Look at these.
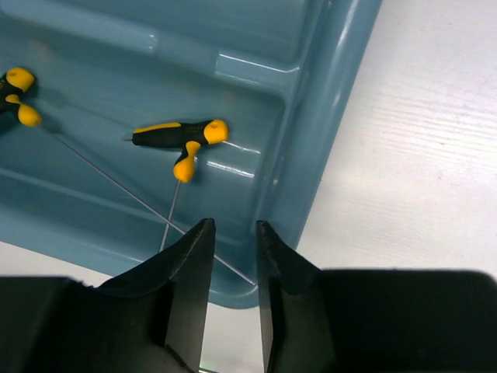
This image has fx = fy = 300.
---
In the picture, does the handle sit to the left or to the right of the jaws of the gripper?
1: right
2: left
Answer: 2
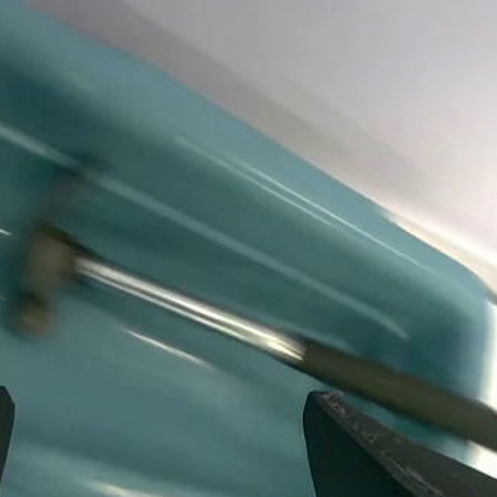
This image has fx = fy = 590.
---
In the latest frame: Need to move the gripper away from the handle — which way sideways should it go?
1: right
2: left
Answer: 2
